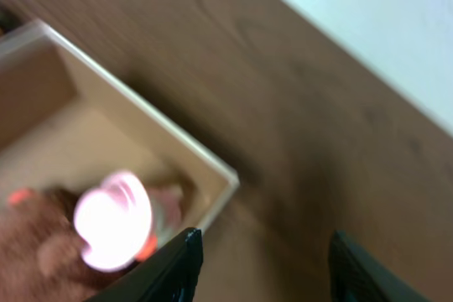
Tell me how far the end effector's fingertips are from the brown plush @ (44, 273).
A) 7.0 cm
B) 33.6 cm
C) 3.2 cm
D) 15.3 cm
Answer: D
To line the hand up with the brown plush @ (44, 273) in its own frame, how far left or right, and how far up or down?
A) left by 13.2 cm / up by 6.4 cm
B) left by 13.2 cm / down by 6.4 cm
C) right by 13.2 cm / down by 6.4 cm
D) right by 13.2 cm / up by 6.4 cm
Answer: B
